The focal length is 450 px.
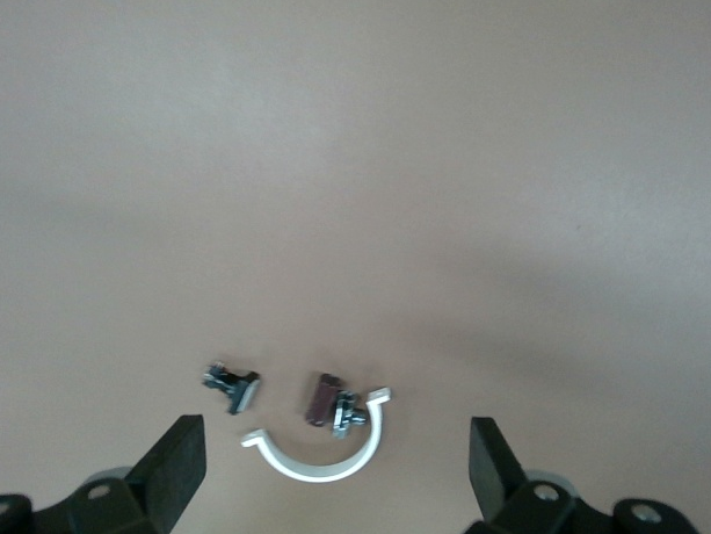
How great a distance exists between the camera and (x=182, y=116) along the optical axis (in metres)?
0.525

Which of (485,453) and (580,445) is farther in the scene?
(580,445)

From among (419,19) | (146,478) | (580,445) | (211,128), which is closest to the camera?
(146,478)

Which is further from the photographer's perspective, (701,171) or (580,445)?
(580,445)

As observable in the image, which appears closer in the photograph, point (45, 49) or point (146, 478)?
point (146, 478)

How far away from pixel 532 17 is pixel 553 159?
0.155 metres

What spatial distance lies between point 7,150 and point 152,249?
203 mm

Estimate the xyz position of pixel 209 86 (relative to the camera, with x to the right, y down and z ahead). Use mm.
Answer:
(-167, -206, 517)

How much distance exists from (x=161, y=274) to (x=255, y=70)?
0.270 metres

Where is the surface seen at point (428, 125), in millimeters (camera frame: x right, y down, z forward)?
(84, -161, 514)

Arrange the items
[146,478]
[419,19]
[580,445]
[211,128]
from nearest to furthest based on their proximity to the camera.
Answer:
[146,478] < [419,19] < [211,128] < [580,445]

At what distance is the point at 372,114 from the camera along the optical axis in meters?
0.515

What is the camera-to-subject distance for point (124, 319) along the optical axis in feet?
1.887

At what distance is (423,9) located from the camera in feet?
1.613

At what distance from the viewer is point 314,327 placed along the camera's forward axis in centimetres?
56.5

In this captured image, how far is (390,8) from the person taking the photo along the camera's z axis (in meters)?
0.493

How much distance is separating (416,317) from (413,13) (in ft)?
1.140

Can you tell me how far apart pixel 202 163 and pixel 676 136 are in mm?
549

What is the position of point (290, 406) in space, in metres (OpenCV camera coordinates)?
(-0.085, 0.183, 0.587)

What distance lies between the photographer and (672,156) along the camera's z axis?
506 millimetres

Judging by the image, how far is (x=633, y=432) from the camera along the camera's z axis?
0.571 m

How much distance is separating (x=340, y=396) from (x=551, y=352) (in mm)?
271

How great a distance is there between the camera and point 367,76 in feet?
1.664
